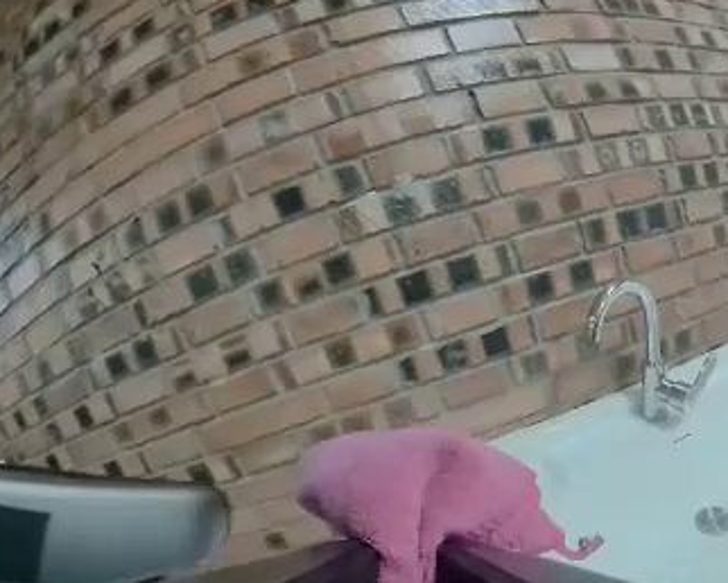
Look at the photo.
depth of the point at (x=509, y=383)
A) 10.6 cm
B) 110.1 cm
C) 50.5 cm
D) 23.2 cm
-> C
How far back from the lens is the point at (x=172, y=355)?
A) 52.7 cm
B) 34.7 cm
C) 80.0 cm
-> A
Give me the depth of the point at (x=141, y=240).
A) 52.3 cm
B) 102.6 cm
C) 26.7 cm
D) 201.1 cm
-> A
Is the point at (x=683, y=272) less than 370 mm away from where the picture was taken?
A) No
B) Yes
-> A
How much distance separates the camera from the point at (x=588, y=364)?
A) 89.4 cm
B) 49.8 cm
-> B
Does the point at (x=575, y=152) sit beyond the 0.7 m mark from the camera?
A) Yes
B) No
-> B
